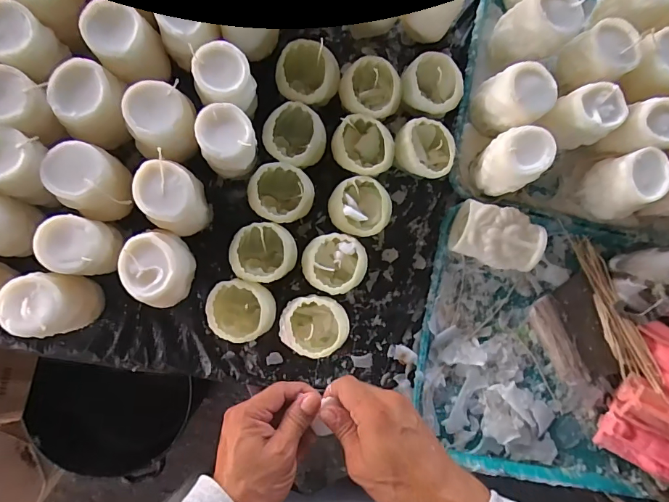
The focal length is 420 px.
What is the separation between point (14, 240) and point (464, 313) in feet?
1.743

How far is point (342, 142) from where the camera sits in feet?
1.643

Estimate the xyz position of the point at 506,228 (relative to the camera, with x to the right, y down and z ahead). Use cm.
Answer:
(21.3, -2.7, 51.6)

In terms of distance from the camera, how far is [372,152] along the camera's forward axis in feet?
1.762

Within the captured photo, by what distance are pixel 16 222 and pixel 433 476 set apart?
471 millimetres

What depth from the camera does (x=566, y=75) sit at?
0.543 m

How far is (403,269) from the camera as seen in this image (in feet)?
1.851

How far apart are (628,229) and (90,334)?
71.8 cm

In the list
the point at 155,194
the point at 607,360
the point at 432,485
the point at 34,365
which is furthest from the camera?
the point at 34,365

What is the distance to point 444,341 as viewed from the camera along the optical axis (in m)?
0.548

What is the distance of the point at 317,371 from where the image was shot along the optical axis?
53.8 centimetres

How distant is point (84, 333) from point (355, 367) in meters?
0.336

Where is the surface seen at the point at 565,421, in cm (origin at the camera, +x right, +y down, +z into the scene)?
(31.3, 23.1, 56.3)

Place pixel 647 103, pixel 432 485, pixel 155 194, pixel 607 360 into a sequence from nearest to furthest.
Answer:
pixel 432 485 < pixel 155 194 < pixel 647 103 < pixel 607 360

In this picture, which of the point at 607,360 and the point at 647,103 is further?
the point at 607,360

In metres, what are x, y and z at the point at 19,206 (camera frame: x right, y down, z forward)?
(-0.338, -0.048, 0.447)

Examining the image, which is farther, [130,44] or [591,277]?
[591,277]

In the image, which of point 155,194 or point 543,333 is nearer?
point 155,194

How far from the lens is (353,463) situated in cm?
35.2

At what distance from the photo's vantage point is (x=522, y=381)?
55.8cm

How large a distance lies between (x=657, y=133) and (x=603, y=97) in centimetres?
8.4

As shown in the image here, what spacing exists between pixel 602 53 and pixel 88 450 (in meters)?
1.063

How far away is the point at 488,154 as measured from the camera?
1.663 feet
